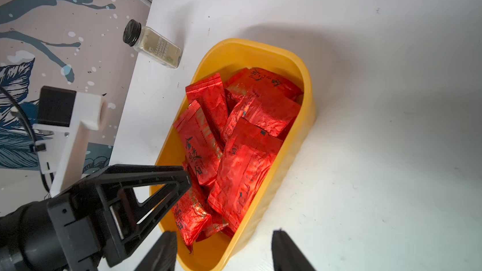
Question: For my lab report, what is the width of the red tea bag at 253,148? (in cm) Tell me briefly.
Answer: In reality, the red tea bag at 253,148 is 4.8 centimeters wide.

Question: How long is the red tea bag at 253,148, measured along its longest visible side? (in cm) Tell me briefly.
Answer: The longest measurement of the red tea bag at 253,148 is around 10.6 centimeters.

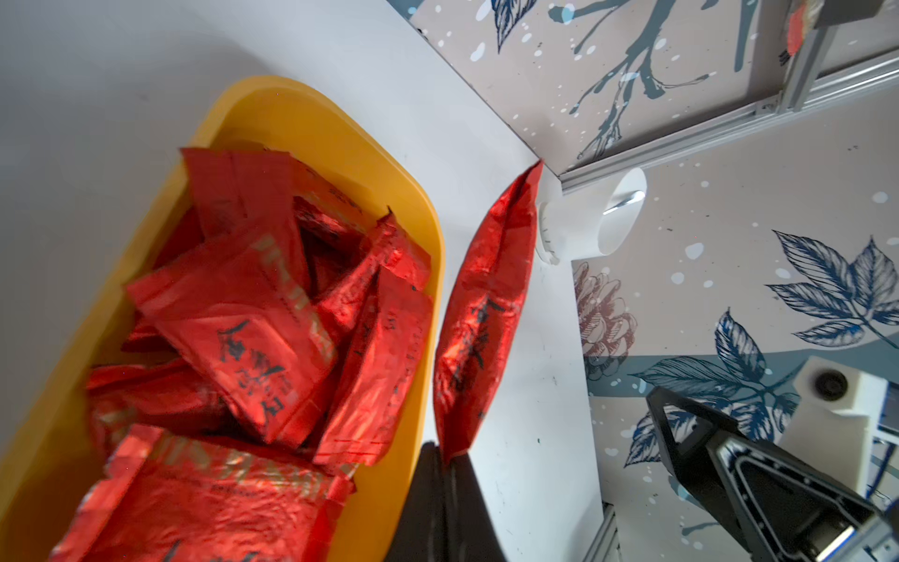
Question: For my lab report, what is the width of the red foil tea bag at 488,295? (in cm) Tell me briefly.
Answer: In reality, the red foil tea bag at 488,295 is 2.2 centimeters wide.

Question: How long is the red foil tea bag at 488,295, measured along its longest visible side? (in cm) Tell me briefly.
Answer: The longest measurement of the red foil tea bag at 488,295 is around 8.6 centimeters.

